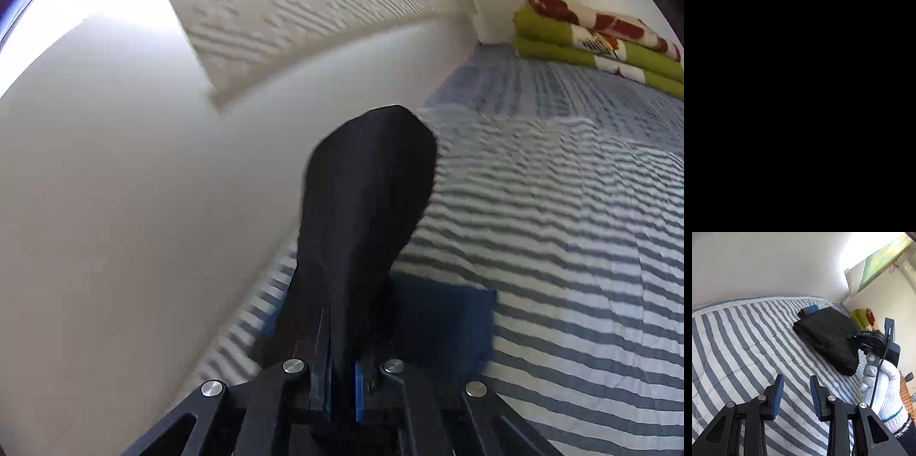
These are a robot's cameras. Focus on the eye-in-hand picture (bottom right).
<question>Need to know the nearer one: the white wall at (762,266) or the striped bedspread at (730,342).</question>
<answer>I'd say the striped bedspread.</answer>
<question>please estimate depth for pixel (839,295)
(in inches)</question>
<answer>About 36.4 in from the camera.</answer>
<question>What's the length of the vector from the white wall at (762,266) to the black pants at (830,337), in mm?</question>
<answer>My estimate is 218 mm.</answer>
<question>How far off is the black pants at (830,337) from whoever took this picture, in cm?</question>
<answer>Its depth is about 24.5 cm.</answer>
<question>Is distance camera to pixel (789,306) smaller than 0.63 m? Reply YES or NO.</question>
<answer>YES.</answer>
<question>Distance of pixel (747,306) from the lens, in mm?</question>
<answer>It's about 187 mm away.</answer>
